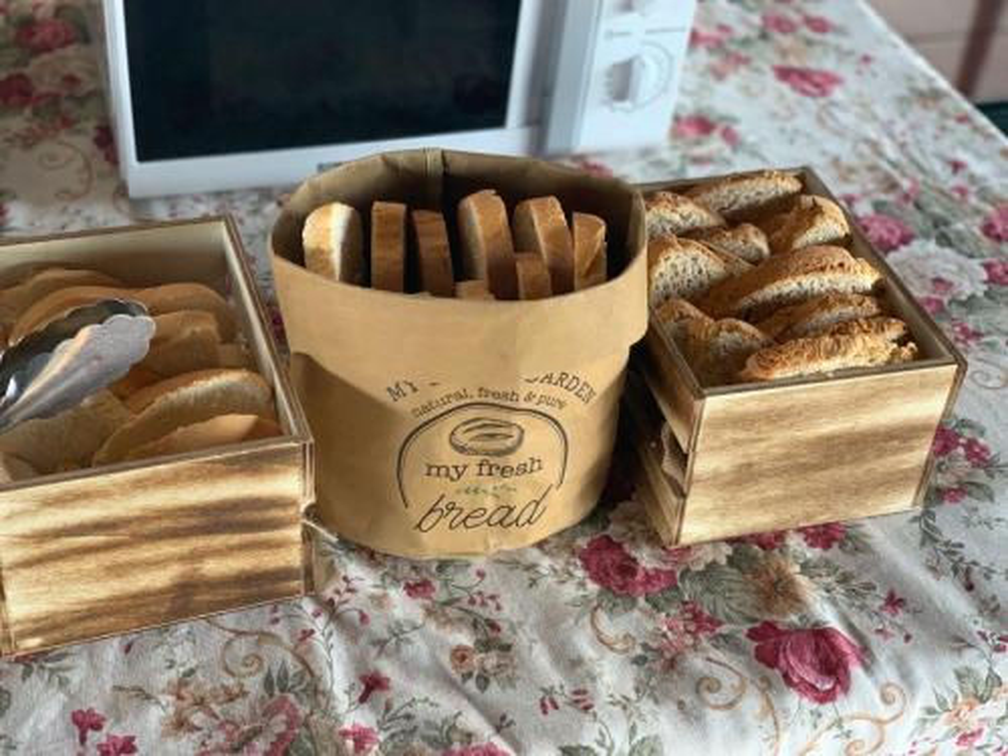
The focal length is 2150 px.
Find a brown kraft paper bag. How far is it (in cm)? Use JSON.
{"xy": [458, 367], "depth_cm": 114.4}
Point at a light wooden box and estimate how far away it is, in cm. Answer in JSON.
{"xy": [789, 430], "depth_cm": 122.6}
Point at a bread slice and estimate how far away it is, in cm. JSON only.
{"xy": [140, 295], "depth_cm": 124.6}
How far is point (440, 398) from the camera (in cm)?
115.7
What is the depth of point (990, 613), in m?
1.257
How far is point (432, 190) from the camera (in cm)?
126.7
